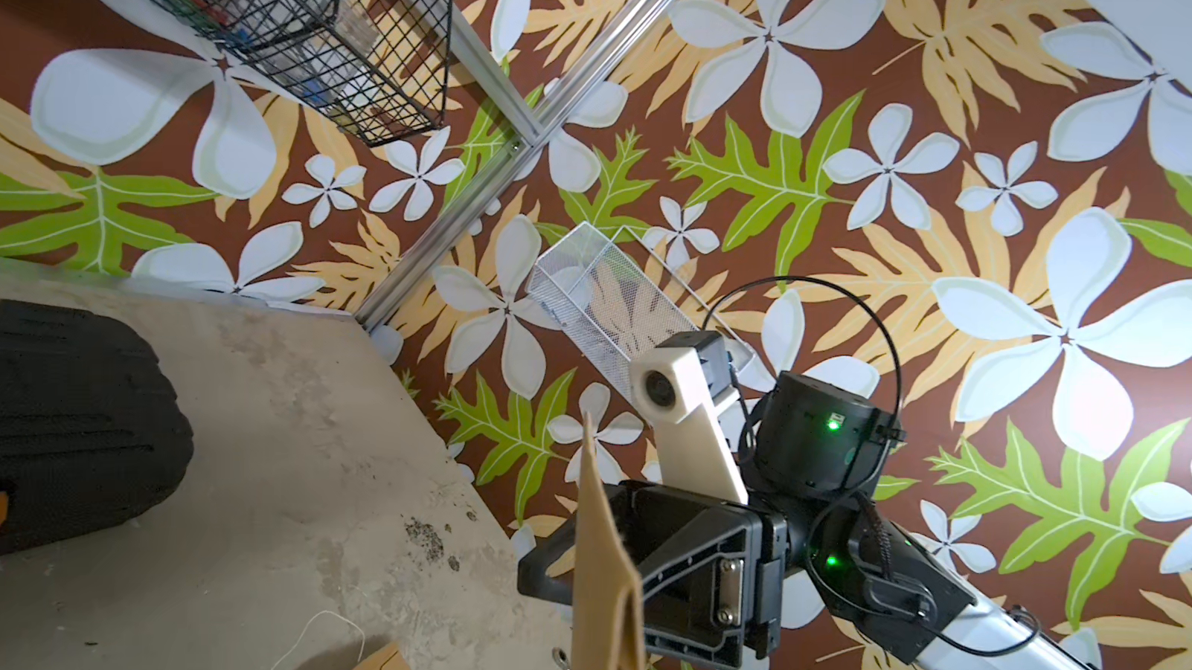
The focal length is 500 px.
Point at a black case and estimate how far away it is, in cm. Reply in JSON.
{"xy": [27, 406], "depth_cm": 27.6}
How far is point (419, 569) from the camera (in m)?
0.531
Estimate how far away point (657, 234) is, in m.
0.699
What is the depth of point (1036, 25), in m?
0.572
